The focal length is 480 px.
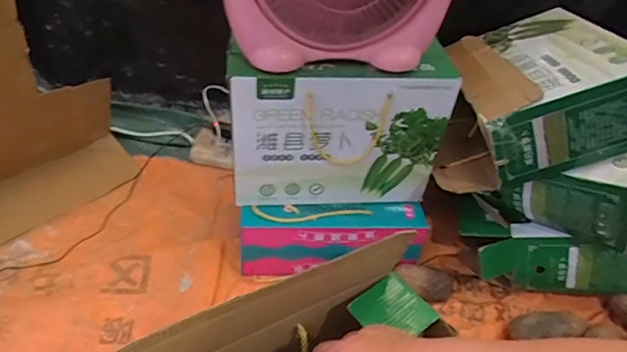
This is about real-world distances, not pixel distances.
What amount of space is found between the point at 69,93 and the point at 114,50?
0.164 metres

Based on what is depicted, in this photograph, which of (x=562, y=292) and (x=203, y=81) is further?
(x=203, y=81)

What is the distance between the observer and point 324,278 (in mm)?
413

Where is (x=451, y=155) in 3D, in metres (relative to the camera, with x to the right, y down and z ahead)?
(0.256, -0.038, 0.899)

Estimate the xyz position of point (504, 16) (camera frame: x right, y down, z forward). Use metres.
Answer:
(0.410, -0.343, 1.041)

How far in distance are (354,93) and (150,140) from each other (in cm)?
63.3

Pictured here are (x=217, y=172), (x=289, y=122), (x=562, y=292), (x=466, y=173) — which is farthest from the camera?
(x=217, y=172)

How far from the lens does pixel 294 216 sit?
0.869 metres

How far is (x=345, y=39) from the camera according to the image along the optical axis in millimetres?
737

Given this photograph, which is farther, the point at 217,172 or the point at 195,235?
the point at 217,172

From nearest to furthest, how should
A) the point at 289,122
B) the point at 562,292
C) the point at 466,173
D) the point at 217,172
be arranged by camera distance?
the point at 289,122 → the point at 466,173 → the point at 562,292 → the point at 217,172

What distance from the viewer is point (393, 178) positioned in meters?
0.875

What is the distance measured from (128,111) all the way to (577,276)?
1.041 m

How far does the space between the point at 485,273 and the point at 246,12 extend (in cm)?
63.5

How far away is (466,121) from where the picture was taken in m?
0.852

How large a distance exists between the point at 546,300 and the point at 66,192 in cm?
104.2

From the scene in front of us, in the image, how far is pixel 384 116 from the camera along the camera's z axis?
77.7 cm

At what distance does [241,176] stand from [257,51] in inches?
8.81

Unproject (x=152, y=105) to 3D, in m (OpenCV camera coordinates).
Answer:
(-0.398, -0.175, 1.196)

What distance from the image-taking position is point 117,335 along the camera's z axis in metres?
0.820

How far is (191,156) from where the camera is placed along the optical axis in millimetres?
1117

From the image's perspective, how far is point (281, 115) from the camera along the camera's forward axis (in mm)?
742

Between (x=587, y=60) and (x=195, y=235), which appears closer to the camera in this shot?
(x=587, y=60)
